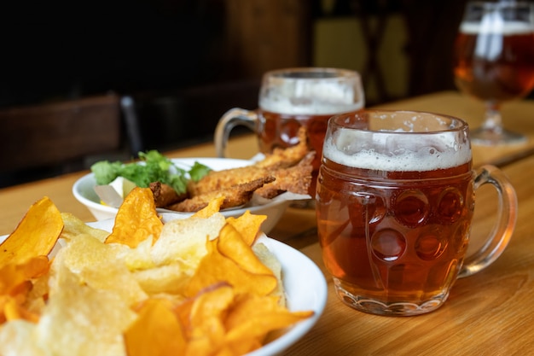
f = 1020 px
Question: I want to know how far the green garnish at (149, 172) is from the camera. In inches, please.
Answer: around 33.5 inches

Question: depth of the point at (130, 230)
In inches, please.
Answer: around 27.0 inches

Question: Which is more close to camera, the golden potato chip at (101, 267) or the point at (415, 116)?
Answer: the golden potato chip at (101, 267)

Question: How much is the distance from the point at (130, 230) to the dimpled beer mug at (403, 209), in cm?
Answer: around 18.3 centimeters

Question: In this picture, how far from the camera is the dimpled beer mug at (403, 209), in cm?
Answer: around 68.5 centimeters

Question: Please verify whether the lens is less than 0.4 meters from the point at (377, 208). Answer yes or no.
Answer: no

